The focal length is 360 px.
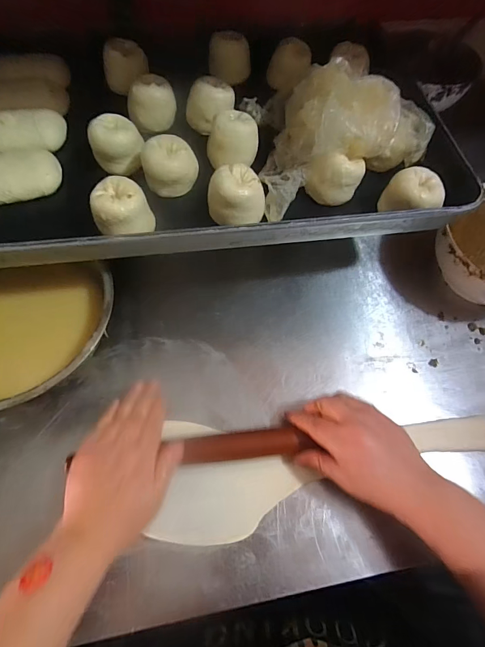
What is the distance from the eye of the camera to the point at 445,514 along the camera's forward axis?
294mm

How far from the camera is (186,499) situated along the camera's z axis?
368 millimetres

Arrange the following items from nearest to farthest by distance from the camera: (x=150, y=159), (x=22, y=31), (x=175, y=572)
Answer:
1. (x=175, y=572)
2. (x=150, y=159)
3. (x=22, y=31)

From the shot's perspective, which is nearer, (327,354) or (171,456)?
(171,456)

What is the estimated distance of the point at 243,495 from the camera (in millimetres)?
375

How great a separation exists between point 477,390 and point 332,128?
0.354 meters

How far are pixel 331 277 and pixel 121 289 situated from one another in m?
0.304

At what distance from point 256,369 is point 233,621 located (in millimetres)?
257

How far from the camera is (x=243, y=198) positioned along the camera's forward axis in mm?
365

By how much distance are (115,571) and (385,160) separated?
53.4 centimetres

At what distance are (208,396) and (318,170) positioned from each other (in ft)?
0.935

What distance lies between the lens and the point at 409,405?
1.409 ft

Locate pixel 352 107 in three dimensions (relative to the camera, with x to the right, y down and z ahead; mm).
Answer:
(115, -227, 379)

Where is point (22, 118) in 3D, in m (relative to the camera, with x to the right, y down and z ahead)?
(-0.265, -0.247, 0.435)

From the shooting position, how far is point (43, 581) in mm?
274

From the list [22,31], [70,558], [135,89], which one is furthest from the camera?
[22,31]

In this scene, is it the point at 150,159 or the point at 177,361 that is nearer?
the point at 150,159

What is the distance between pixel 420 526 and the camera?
0.302 metres

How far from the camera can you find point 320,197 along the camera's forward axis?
0.413 meters

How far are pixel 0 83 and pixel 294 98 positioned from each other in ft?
1.235

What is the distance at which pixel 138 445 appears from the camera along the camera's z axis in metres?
0.352

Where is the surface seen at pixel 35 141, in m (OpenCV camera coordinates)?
(-0.245, -0.216, 0.428)

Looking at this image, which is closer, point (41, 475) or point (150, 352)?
point (41, 475)
